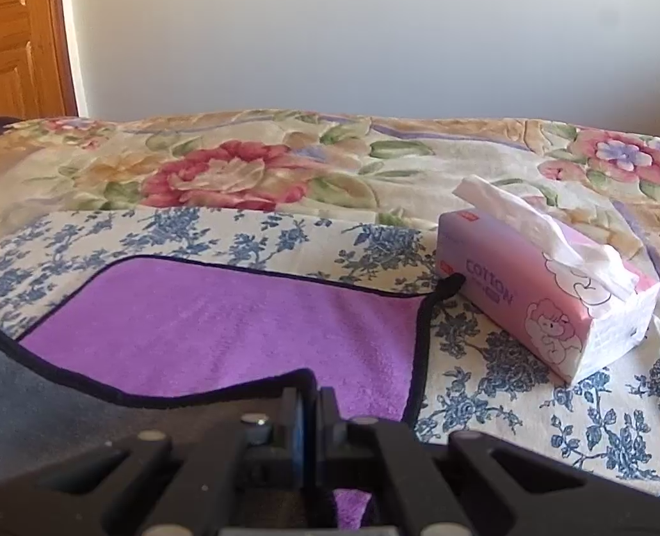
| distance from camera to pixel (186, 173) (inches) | 26.9 |
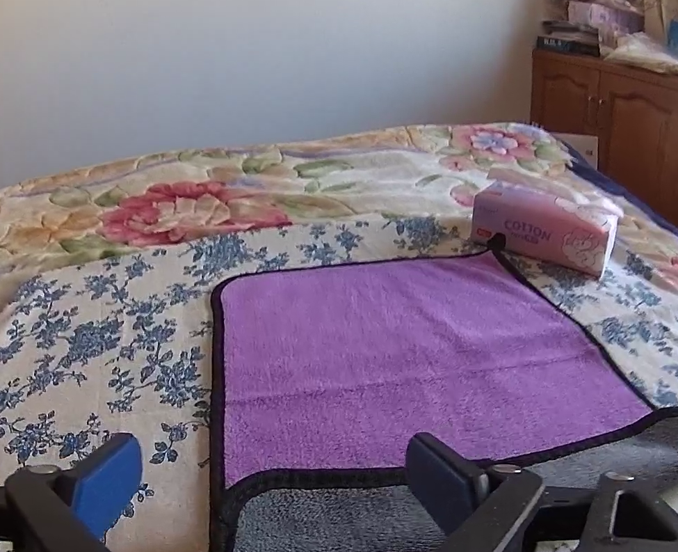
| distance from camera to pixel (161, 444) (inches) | 11.1 |
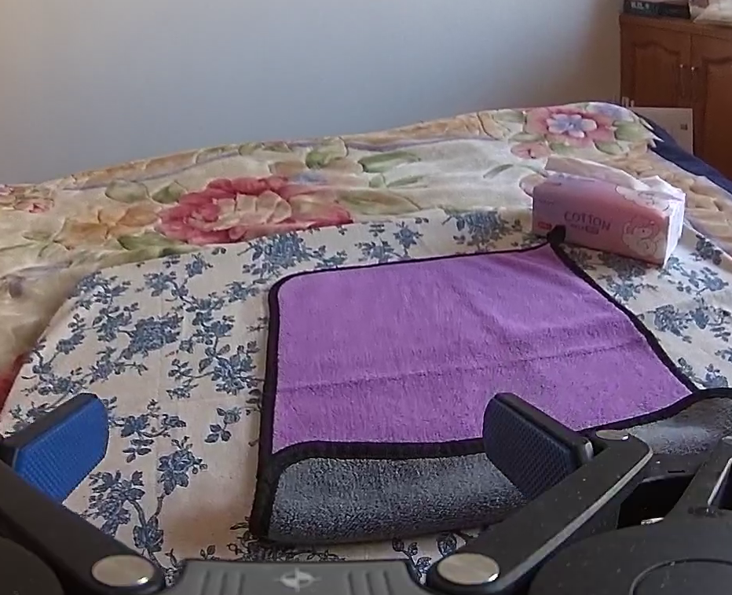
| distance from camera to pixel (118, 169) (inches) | 38.9 |
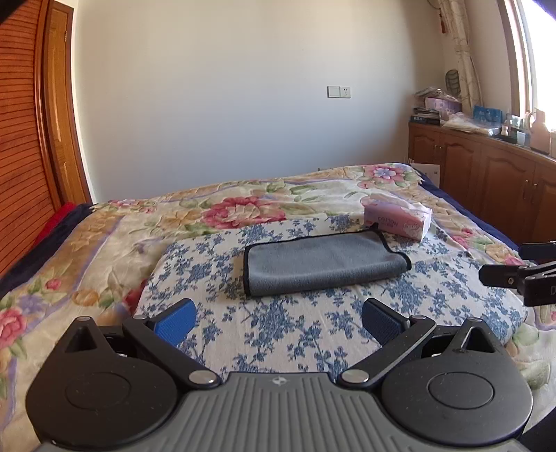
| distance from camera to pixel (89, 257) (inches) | 22.1 |
